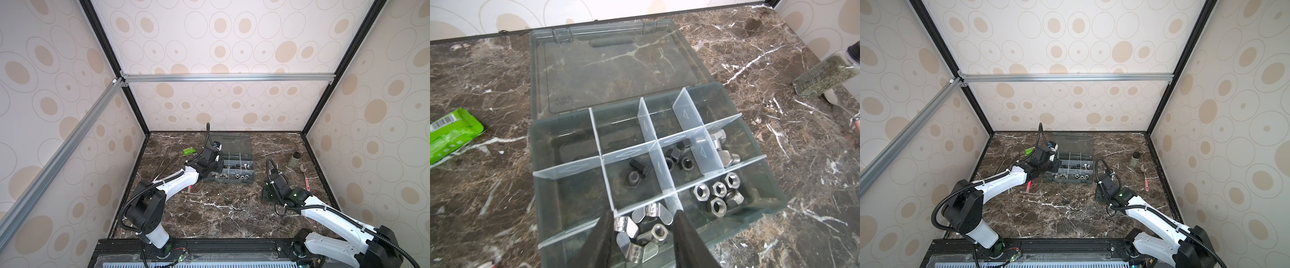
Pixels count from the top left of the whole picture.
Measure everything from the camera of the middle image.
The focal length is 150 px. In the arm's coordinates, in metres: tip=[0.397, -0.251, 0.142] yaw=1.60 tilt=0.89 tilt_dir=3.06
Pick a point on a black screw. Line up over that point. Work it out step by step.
Black screw: at (638, 165)
Where the gripper would land: (629, 212)
Gap right in the image ≈ 0.012 m
Gap up in the image ≈ 0.059 m
Image right, in the arm's axes = (cos(yaw), sin(yaw)) = (cos(1.60), sin(1.60)) = (-0.029, 1.000)
Image up, in the arm's axes = (-sin(yaw), cos(yaw)) = (-1.000, -0.029)
Move = gap right × image right + gap up × image up = 0.012 × (-0.029, 1.000) + 0.059 × (-1.000, -0.029) = (-0.059, 0.010) m
Target = tip + move = (0.397, -0.251) + (-0.059, 0.010) = (0.338, -0.241) m
Distance to move = √((-0.059)² + 0.010²) = 0.060 m
Already lined up (within 0.02 m)? 0.060 ≥ 0.02, so no
